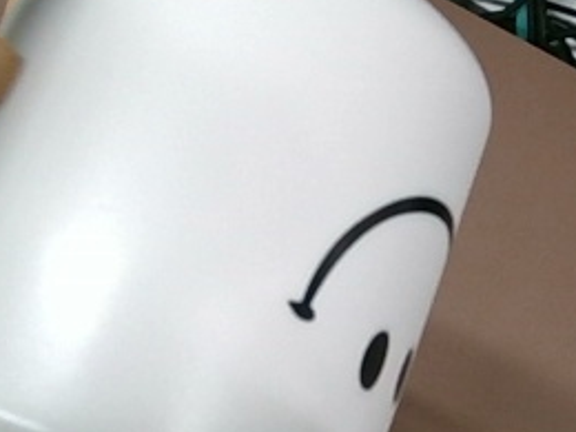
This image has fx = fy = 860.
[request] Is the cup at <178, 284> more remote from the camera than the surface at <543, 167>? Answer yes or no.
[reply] no
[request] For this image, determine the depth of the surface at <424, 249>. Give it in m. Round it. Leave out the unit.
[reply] 0.13
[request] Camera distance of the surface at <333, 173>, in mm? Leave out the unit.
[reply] 116
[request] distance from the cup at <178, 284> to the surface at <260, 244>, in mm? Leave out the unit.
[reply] 11
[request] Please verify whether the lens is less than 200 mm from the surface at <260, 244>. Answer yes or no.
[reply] yes
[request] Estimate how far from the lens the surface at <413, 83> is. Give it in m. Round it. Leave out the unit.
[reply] 0.12
